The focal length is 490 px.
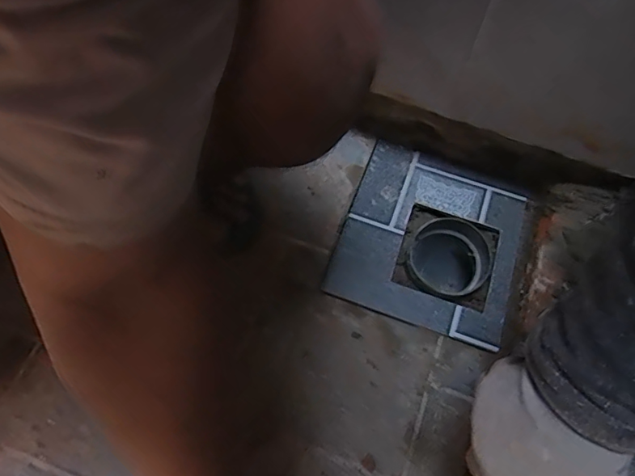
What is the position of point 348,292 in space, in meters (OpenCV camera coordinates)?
(0.035, 0.062, 0.551)

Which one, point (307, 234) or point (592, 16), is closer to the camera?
point (592, 16)

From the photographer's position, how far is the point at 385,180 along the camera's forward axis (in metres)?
0.616

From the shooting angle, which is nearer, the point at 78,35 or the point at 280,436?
the point at 78,35

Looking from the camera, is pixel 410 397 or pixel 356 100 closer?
pixel 356 100

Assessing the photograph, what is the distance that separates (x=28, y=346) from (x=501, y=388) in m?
0.470

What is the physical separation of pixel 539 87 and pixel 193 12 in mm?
404

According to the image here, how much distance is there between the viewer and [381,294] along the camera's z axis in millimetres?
551

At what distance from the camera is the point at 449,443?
48.9 cm

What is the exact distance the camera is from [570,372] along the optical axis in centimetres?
25.3

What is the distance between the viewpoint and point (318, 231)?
22.81 inches

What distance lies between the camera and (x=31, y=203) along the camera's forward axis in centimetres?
18.5

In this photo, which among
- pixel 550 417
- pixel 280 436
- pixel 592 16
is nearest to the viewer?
pixel 550 417

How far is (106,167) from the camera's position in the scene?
0.171 m

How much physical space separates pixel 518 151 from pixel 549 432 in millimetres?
369

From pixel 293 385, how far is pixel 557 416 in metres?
0.301

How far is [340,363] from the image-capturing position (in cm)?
52.0

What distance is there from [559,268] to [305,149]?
1.245 feet

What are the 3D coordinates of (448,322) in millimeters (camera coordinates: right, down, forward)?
(146, 94, 540)

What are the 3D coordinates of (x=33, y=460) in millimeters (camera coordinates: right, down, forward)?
(-274, 214, 476)

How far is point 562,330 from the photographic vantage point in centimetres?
26.7

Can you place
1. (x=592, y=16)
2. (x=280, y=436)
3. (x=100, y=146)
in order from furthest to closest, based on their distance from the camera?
(x=280, y=436), (x=592, y=16), (x=100, y=146)

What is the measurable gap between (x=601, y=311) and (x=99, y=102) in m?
0.248
